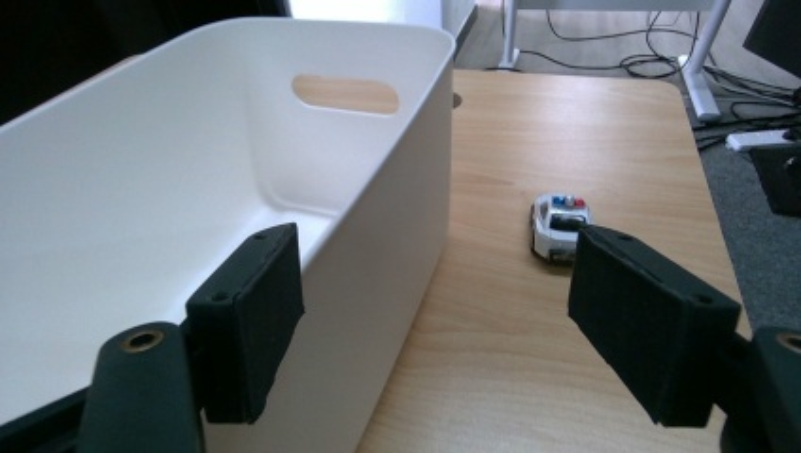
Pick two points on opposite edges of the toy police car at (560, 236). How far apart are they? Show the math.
Physical size ≈ 4.7 cm
Opposite edges: (560, 193), (560, 261)
Apparent size = 261 - 193 = 68 px
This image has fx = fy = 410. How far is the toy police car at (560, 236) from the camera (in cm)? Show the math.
Depth = focal length · physical size / apparent size = 410 · 4.7 / 68 = 28.3 cm
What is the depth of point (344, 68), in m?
0.276
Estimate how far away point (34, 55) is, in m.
1.073
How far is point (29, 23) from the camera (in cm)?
105.2
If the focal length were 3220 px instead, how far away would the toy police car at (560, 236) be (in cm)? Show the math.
Depth = focal length · physical size / apparent size = 3220 · 4.7 / 68 = 222.6 cm
